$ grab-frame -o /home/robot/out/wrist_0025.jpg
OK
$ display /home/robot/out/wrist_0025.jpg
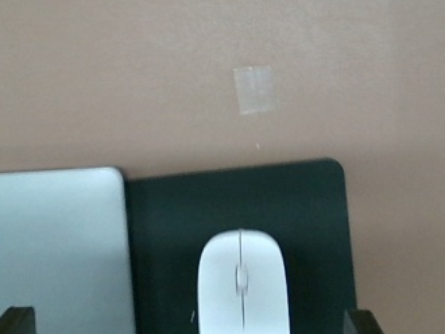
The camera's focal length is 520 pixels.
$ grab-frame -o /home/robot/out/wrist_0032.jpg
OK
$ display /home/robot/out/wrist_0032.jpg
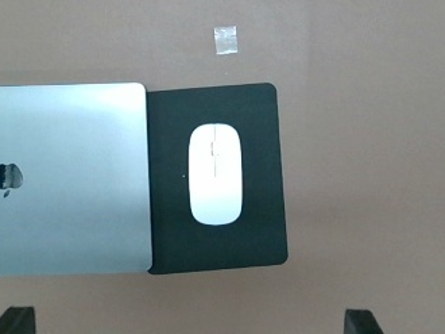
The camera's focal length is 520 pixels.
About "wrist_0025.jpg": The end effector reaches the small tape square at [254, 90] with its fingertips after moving 30 mm right, 68 mm up and 187 mm forward.
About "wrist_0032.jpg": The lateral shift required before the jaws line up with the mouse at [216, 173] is 1 mm right.
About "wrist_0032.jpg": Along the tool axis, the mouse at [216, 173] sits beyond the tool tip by 421 mm.
